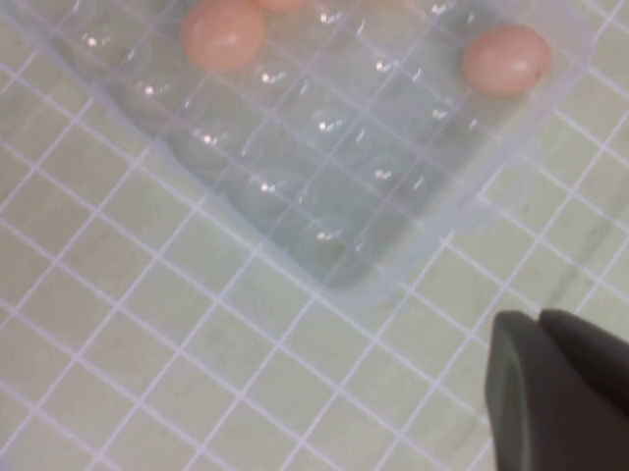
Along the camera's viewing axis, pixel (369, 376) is 14.9 inches out.
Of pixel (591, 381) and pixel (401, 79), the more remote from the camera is pixel (401, 79).
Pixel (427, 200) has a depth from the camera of 15.3 inches.
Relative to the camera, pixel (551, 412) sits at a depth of 3.0 inches.
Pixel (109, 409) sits 14.4 inches from the camera.
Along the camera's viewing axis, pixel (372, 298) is 15.0 inches out.
